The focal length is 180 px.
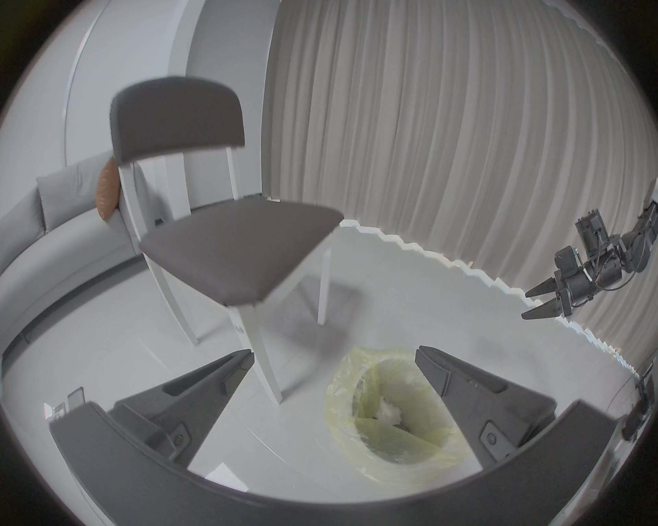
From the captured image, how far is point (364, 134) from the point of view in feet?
4.105

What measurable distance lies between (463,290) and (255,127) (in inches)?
98.94

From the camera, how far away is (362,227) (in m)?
1.594

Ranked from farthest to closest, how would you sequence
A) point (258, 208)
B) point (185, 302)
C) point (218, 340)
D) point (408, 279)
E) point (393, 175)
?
point (393, 175) > point (408, 279) > point (185, 302) > point (218, 340) > point (258, 208)

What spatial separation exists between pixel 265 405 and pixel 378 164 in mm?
1586

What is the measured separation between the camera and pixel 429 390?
0.322 metres

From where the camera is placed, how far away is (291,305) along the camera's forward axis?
75.4 cm

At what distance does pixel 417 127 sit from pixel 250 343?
5.112 feet

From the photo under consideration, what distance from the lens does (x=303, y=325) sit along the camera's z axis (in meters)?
0.677

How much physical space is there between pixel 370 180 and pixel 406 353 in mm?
1343

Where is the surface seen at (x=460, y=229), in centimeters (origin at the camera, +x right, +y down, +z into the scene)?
(95.9, -25.6, 111.0)

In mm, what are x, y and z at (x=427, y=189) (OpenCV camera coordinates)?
(721, -551, 1151)

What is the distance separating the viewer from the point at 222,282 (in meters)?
0.192

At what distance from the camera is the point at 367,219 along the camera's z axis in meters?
1.530

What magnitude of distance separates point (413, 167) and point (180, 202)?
64.57 inches

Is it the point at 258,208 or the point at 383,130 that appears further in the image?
the point at 383,130

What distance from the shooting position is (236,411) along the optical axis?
14.77 inches

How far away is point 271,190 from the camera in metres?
2.036

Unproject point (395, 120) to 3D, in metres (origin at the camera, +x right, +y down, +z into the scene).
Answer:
(0.508, -1.110, 1.087)

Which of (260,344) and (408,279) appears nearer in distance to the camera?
(260,344)

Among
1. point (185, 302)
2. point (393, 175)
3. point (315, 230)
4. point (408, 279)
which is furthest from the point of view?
point (393, 175)

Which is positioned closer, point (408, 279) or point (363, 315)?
point (363, 315)

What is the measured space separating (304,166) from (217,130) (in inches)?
56.15
